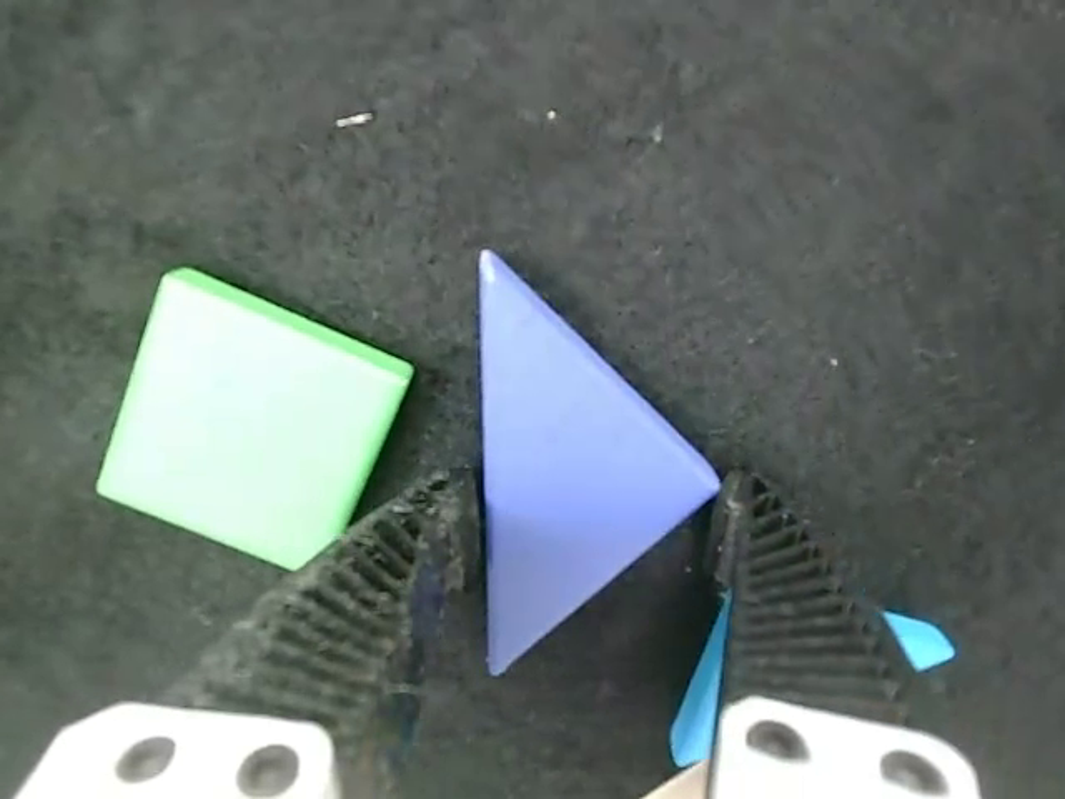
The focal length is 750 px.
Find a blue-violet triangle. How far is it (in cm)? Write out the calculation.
Location: (566, 468)
Edge pixels: (482, 462), (700, 455)
Span in the image = √((700 - 482)² + (462 - 455)²) = 218 px
Physical span ≈ 3.3 cm
Distance from the camera = focal length × physical span / span in the image = 750 × 3.3 / 218 = 11.4 cm
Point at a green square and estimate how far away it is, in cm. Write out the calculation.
Location: (252, 418)
Edge pixels: (130, 376), (370, 471)
Span in the image = √((370 - 130)² + (471 - 376)²) = 258 px
Physical span ≈ 3.5 cm
Distance from the camera = focal length × physical span / span in the image = 750 × 3.5 / 258 = 10.2 cm
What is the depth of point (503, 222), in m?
0.107
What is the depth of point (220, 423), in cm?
10.7
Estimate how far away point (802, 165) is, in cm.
10.5
